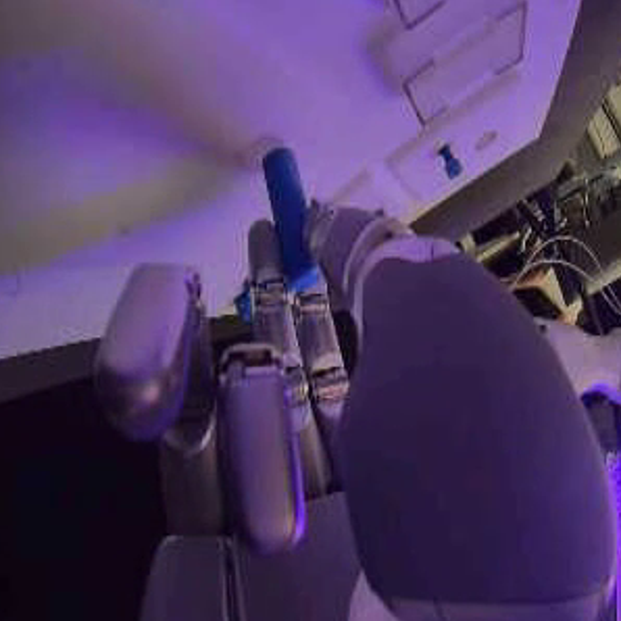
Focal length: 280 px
the spot at pixel 238,80 depth estimate	4 in
distance between the spot at pixel 194,178 and the spot at pixel 238,80	2 in
distance the spot at pixel 365,92 to the spot at pixel 190,136	3 in
the spot at pixel 194,178 observed depth	5 in
camera proximity the spot at pixel 342,28 vs the spot at pixel 328,146	the spot at pixel 342,28
the spot at pixel 334,111 distance from the spot at pixel 328,146	1 in
depth of the spot at pixel 334,111	5 in
depth at the spot at pixel 190,136	4 in
